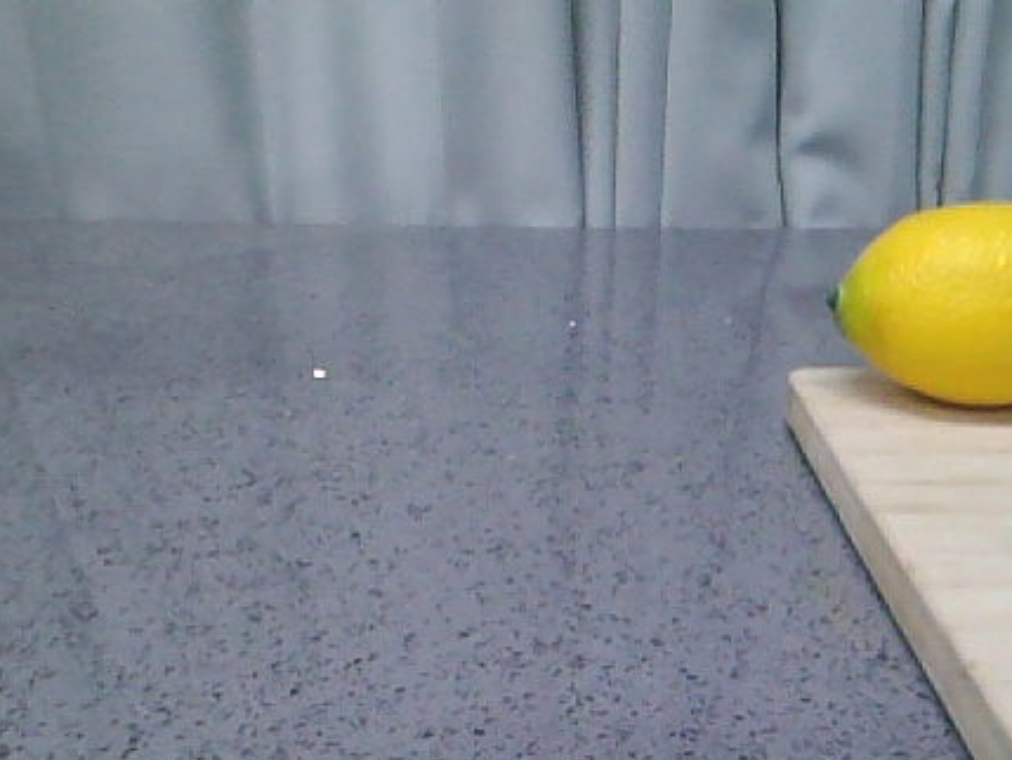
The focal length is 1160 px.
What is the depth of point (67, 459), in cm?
37.9
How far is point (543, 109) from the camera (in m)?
0.68
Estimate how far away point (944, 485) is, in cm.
32.5
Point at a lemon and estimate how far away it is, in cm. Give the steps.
Position in the image: (989, 300)
Edges: (981, 204), (981, 404)
Apparent size = 404 - 204 = 200 px
Physical size ≈ 6.2 cm
Depth = focal length × physical size / apparent size = 1160 × 6.2 / 200 = 36.0 cm
